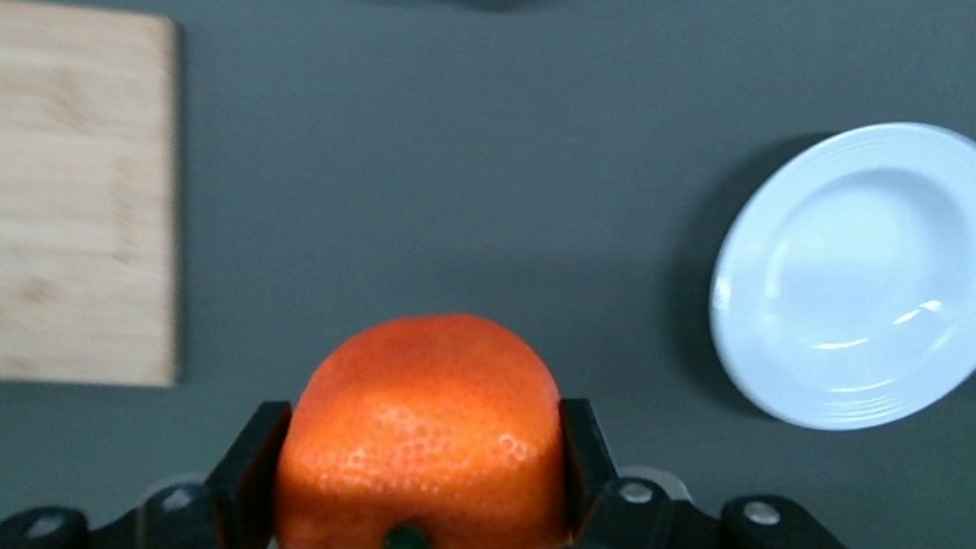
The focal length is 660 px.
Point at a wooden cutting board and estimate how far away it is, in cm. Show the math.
Location: (47, 281)
Edges: (45, 378), (47, 3)
Size in pixels = √((47 - 45)² + (378 - 3)²) = 375 px
Physical size ≈ 23.8 cm
Depth = focal length · physical size / size in pixels = 660 · 23.8 / 375 = 41.9 cm
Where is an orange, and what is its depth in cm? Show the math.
Location: (419, 498)
Edges: (279, 462), (563, 462)
Size in pixels = 563 - 279 = 284 px
Physical size ≈ 5.7 cm
Depth = focal length · physical size / size in pixels = 660 · 5.7 / 284 = 13.2 cm
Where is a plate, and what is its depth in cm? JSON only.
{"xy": [860, 289], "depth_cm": 47.3}
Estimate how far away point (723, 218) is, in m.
0.462
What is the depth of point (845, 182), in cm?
44.2
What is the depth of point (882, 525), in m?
0.538
